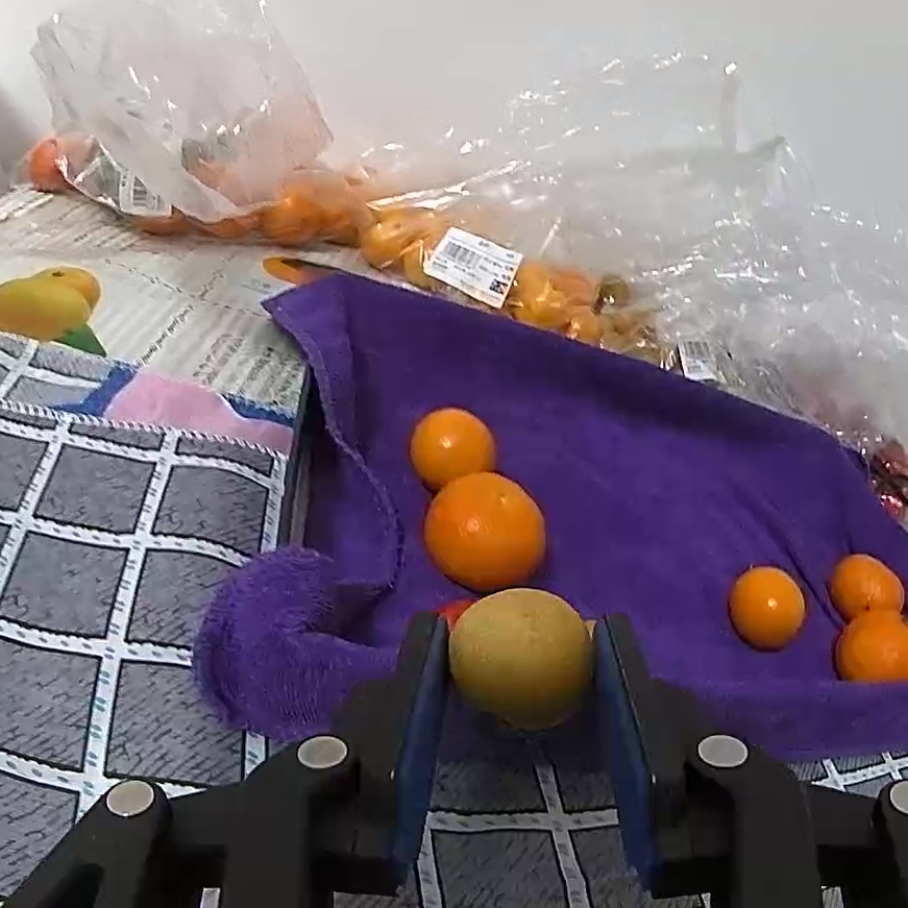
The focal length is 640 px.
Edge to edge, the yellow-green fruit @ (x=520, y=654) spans 26 millimetres.
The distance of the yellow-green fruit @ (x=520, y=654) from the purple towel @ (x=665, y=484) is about 227 millimetres.
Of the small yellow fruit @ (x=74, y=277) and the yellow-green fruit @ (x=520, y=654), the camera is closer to the yellow-green fruit.
